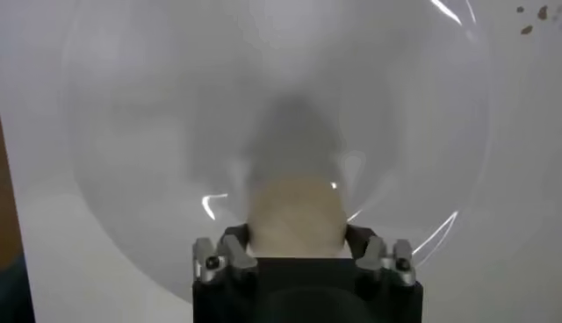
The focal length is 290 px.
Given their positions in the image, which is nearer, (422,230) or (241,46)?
(241,46)

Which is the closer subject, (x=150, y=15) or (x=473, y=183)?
(x=150, y=15)

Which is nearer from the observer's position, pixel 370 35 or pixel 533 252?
pixel 370 35

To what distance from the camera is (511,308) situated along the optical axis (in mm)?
272

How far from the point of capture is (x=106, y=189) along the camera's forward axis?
22.5cm

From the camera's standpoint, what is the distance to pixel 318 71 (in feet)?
0.76

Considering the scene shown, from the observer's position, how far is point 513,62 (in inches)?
9.69

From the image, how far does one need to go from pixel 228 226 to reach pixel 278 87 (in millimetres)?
123

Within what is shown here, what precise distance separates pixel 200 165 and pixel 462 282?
26.0cm

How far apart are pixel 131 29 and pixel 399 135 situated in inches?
8.85

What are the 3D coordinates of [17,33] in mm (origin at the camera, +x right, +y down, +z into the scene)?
(-202, -98, 217)

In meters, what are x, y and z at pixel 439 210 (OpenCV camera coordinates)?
(0.138, 0.042, 0.254)

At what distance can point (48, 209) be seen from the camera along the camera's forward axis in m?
0.23

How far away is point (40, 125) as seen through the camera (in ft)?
0.74

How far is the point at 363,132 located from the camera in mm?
241

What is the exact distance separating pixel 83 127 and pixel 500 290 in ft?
1.27

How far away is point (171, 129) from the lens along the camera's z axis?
228 millimetres

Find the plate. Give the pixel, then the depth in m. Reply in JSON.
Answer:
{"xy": [133, 132], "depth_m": 0.224}
